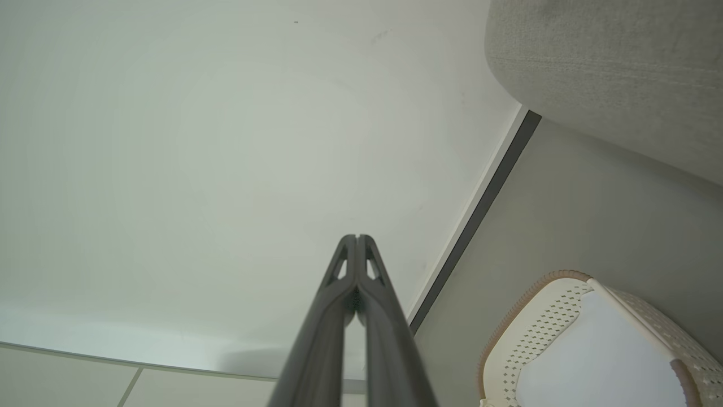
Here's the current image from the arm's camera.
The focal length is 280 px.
Depth to the spot at (x=229, y=290), please. Give it in mm.
Somewhere near 884 millimetres.
Measured from the camera, is the spot at (x=534, y=272) farther than the spot at (x=543, y=80)? Answer yes or no.
Yes
At what distance from the camera does the spot at (x=239, y=277) appear in mm?
It's about 858 millimetres away.
How far away from the viewer does the spot at (x=272, y=48) sit in mm?
Close to 542 millimetres.
